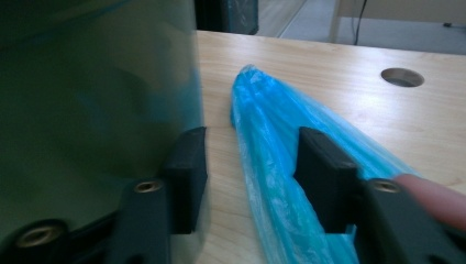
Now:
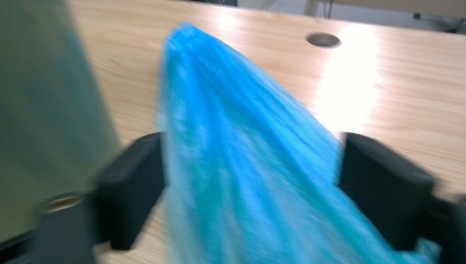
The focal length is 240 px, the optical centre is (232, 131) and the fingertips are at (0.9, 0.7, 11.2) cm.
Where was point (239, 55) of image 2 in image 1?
[318, 104]
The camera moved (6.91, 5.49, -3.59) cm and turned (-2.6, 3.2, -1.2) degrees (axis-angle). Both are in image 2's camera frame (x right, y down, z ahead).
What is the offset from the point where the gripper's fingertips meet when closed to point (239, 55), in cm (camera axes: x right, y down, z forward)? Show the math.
In image 1: (318, 104)
Lens distortion: small
Corrected for the turn = (318, 104) rotated by (2.6, -3.2, 1.2) degrees = (304, 95)
Shift in x = 304 - 239 = 65 px
Pixels from centre = 304 - 232 = 72 px
Depth = (focal length * move right - pixels from centre * move ahead) / shift = (240 * 6.91 - 72 * (-3.59)) / 65 = (1658.4 - (-258.48)) / 65 = 1916.88 / 65 = 29.5 cm
Right of the camera = (x - centre x) * depth / focal length = (239 - 232) * 29.5 / 240 = 0.9 cm
Down from the camera = (y - centre y) * depth / focal length = (55 - 131) * 29.5 / 240 = -9.3 cm
Offset = (right, down, depth) - fingertips = (0.9, -9.3, 29.5) - (0.9, 0.7, 11.2) = (0.0, -10.0, 18.3) cm
Would closing now pinch that exact spot? no
